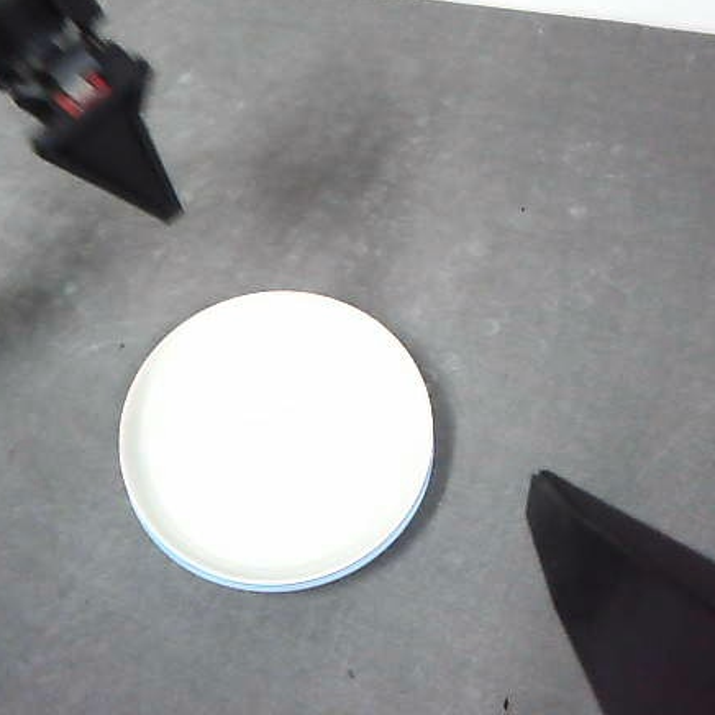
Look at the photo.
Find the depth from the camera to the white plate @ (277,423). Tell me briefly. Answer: It's about 50.7 cm away.
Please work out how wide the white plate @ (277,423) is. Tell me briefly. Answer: It's about 20.3 cm across.
